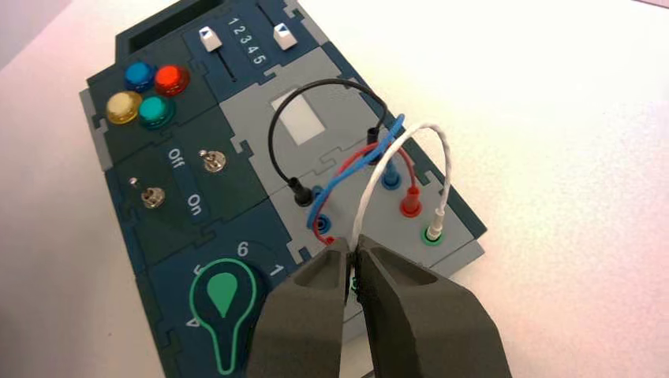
pixel (332, 269) depth estimate = 4.0 inches
pixel (91, 329) depth estimate = 12.3 inches
pixel (325, 118) depth estimate = 10.1 inches
pixel (410, 53) depth estimate = 14.8 inches
pixel (450, 126) depth estimate = 13.2 inches
pixel (312, 57) depth estimate = 11.0 inches
